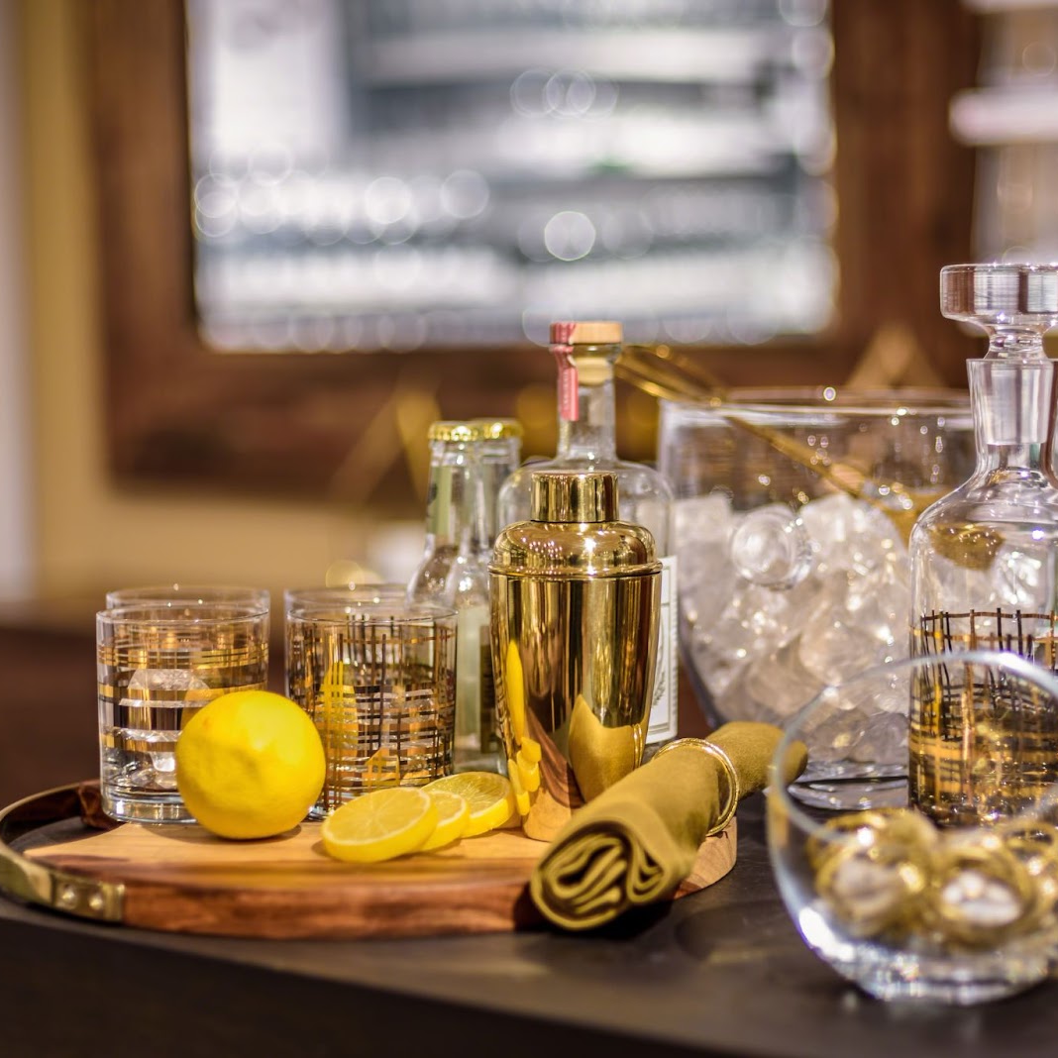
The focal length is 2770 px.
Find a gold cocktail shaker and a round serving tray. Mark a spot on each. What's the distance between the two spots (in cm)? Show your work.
Gold cocktail shaker: at (571, 645), depth ~ 145.6 cm
Round serving tray: at (266, 878), depth ~ 139.4 cm
Offset across the image ~ 19.2 cm
Depth offset = 145.6 - 139.4 = 6.2 cm
Total distance = sqrt(offset across the image**2 + depth offset**2) = sqrt(19.2**2 + 6.2**2) = 20.2 cm
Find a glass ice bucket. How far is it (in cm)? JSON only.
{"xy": [802, 544], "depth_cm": 160.9}
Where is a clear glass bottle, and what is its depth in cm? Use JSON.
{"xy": [1008, 536], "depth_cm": 142.2}
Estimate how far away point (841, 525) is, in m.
1.620
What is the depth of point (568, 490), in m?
1.459
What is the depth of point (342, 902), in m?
1.352
